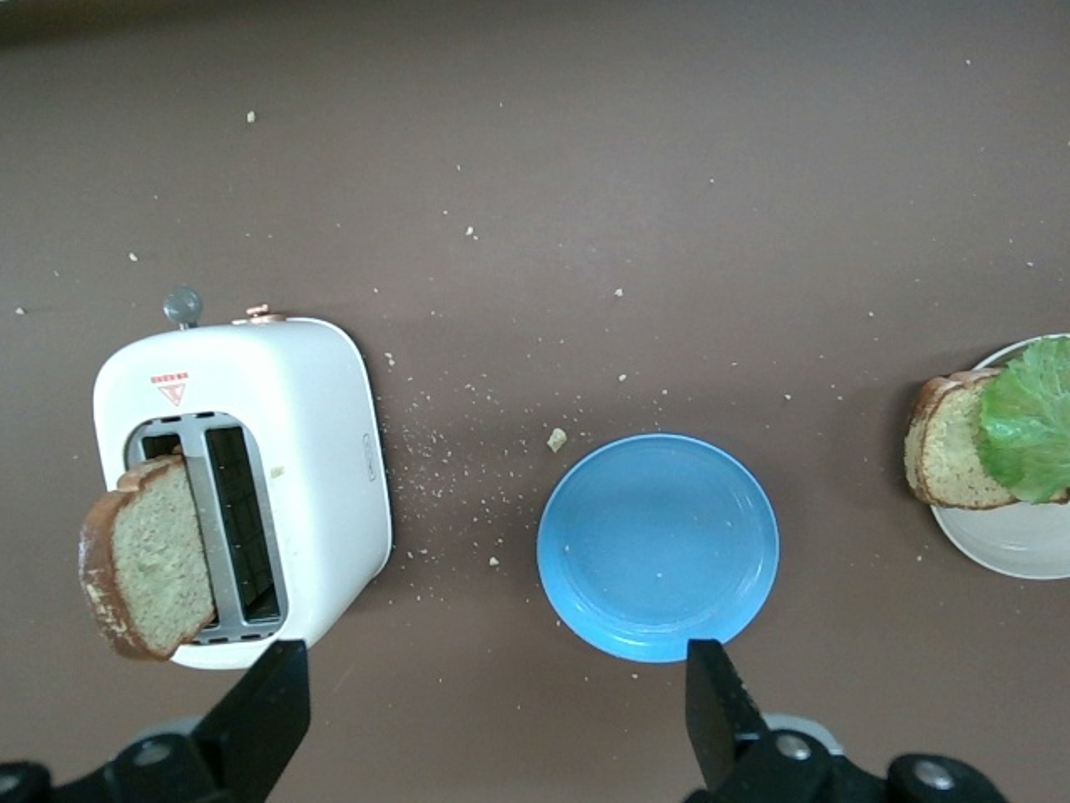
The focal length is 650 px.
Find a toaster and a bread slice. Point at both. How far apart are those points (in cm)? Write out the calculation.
Toaster: at (261, 397), depth ≈ 38.9 cm
Bread slice: at (142, 567), depth ≈ 35.7 cm
Difference across the image ≈ 10.9 cm
Depth difference = 38.9 - 35.7 = 3.2 cm
Total distance = √(difference across the image² + depth difference²) = √(10.9² + 3.2²) = 11.4 cm
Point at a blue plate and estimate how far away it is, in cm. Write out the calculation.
Position in the image: (659, 544)
Edges: (547, 591), (768, 501)
Apparent size = √((768 - 547)² + (591 - 501)²) = 239 px
Actual size ≈ 19.7 cm
Depth = focal length · actual size / apparent size = 650 · 19.7 / 239 = 53.6 cm
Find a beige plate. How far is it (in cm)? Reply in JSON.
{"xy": [1020, 539], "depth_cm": 52.7}
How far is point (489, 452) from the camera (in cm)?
55.2
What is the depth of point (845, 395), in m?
0.53
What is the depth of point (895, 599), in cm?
55.2
